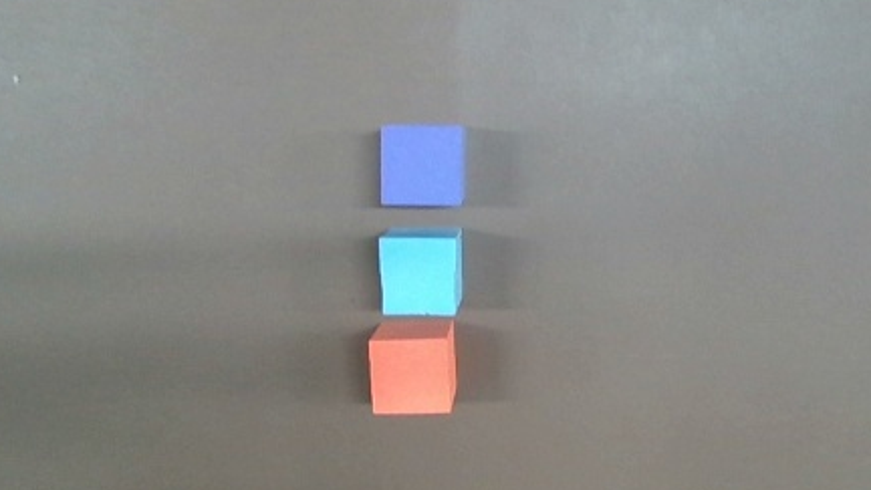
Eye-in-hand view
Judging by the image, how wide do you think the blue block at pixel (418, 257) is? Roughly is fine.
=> 6 centimeters.
